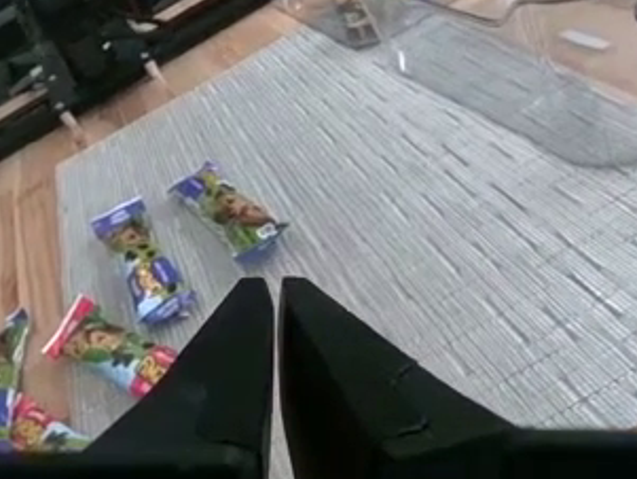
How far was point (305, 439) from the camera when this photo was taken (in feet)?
0.283

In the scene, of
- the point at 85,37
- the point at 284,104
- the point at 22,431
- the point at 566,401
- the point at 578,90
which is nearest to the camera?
the point at 566,401

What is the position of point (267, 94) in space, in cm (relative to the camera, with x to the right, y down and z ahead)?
(-4.6, -12.8, 59.5)

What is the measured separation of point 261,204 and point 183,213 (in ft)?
0.218

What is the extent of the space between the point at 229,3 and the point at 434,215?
1.562 ft

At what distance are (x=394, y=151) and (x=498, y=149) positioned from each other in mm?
67

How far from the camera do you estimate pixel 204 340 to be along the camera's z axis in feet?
0.266

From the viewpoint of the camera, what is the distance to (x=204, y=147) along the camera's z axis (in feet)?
1.852

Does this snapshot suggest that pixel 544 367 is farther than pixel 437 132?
No

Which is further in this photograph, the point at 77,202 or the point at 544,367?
the point at 77,202

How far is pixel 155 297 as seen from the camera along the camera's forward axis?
410mm

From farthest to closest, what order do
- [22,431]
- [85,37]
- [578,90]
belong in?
[85,37] > [578,90] > [22,431]

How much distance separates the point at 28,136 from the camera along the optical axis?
719 mm

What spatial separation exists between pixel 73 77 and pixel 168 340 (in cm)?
42.6

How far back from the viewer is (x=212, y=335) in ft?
0.271

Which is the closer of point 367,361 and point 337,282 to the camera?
point 367,361

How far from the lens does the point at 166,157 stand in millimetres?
574

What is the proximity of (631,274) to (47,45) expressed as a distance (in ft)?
1.948

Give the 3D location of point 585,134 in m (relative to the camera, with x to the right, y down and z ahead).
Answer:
(0.146, -0.060, 0.407)

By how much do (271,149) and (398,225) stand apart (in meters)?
0.151

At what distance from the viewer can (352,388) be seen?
71mm

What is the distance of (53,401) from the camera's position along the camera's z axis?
1.282 feet

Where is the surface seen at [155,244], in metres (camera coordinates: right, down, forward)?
(-0.117, 0.004, 0.477)
